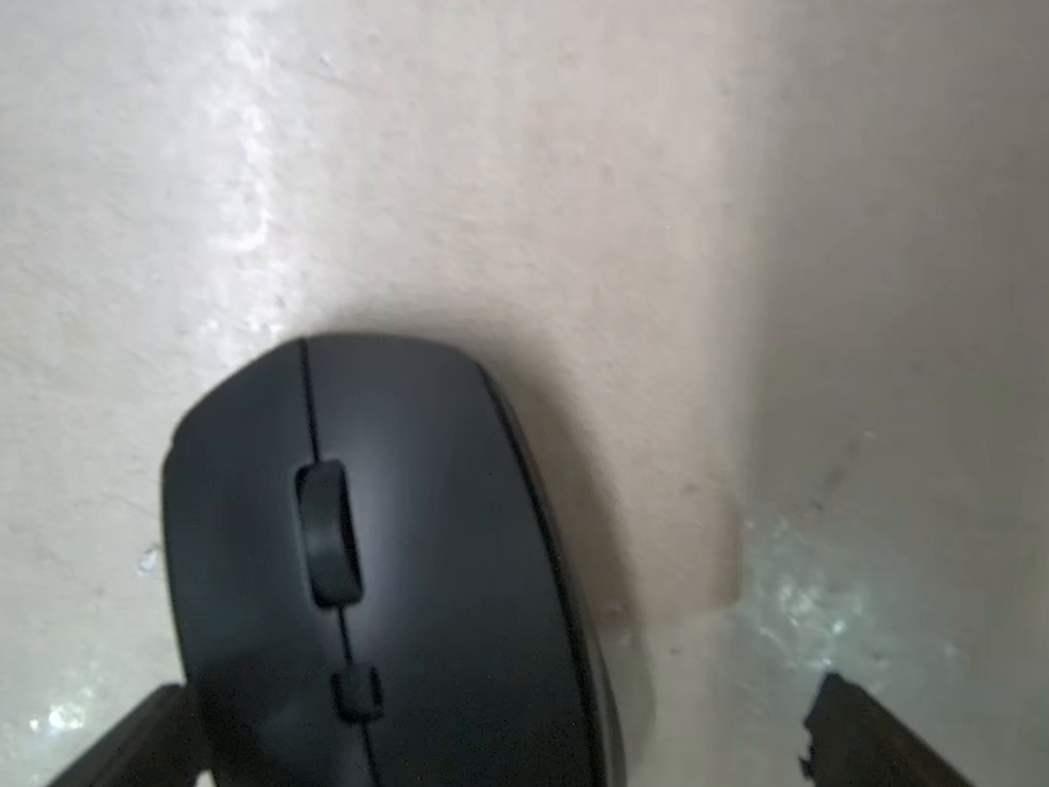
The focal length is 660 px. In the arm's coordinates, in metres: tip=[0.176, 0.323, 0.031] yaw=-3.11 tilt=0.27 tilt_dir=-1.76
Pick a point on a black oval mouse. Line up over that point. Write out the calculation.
Black oval mouse: at (391, 655)
Where the gripper would land: (510, 740)
Offset right in the image ≈ -0.016 m
Offset up in the image ≈ 0.015 m
Image right, in the arm's axes = (cos(yaw), sin(yaw)) = (cos(-3.11), sin(-3.11)) = (-1.000, -0.032)
Image up, in the arm's axes = (-sin(yaw), cos(yaw)) = (0.032, -1.000)
Move = offset right × image right + offset up × image up = -0.016 × (-1.000, -0.032) + 0.015 × (0.032, -1.000) = (0.016, -0.014) m
New position = tip + move = (0.176, 0.323) + (0.016, -0.014) = (0.192, 0.309) m
Distance to move = √(0.016² + (-0.014)²) = 0.021 m
Lined up before moving (within 0.02 m)? 0.021 ≥ 0.02, so no
